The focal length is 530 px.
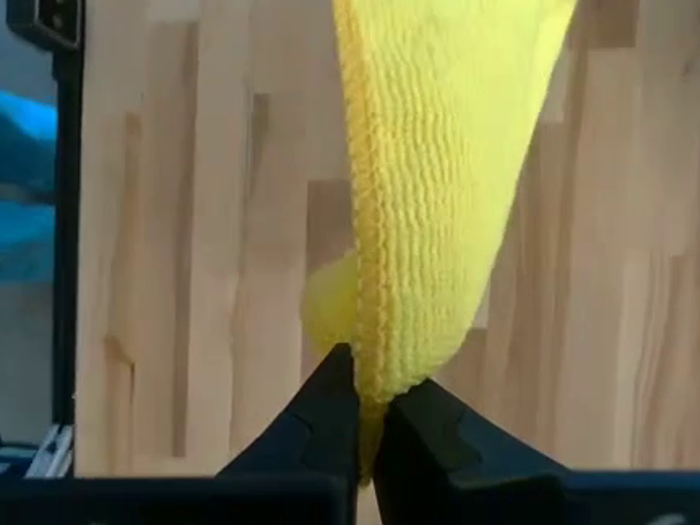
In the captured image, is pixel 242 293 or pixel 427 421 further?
pixel 242 293

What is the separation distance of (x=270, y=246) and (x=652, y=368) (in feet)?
0.921

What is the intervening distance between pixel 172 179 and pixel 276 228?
0.295ft

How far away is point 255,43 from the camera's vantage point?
1.279ft

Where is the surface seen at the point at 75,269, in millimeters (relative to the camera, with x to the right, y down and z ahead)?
(-219, 5, 404)

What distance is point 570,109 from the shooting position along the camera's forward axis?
37.4 cm

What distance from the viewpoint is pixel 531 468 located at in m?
0.061

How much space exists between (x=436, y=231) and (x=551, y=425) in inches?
13.14

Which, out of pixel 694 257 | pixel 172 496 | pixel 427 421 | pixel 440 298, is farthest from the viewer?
pixel 694 257

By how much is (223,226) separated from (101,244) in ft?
0.331

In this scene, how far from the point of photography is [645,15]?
0.369 m

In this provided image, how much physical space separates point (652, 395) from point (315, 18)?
35.7cm

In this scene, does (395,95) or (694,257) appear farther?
(694,257)

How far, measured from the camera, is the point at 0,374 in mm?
1280

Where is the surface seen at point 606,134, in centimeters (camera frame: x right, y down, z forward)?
(17.4, -8.7, 37.2)

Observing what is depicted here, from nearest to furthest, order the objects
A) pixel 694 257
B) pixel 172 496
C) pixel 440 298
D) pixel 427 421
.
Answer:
pixel 172 496, pixel 427 421, pixel 440 298, pixel 694 257

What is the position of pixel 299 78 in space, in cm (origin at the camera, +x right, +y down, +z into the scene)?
(-3.8, -13.5, 38.8)

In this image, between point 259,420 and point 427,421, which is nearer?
point 427,421

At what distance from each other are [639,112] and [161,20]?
0.350m

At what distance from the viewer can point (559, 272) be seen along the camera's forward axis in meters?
0.376

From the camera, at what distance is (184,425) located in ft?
1.312

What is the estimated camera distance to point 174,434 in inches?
15.78

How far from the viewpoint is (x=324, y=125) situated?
1.269 feet
